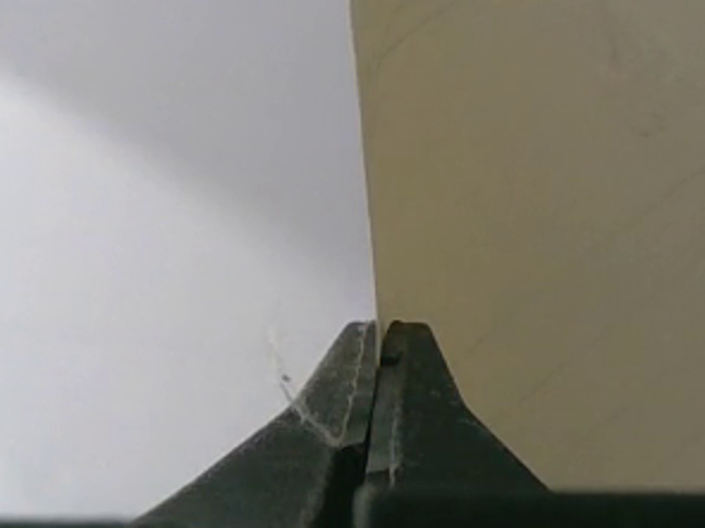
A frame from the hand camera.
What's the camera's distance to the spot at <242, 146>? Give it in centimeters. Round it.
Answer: I'd say 79 cm.
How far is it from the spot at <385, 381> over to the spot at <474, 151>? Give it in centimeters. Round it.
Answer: About 7 cm apart.
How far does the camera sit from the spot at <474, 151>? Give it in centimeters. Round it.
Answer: Its depth is about 17 cm.
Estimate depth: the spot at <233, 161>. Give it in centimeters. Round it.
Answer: The spot at <233, 161> sits about 79 cm away.
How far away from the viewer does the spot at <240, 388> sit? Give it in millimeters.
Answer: About 775 mm from the camera.
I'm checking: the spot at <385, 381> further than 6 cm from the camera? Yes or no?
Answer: Yes.
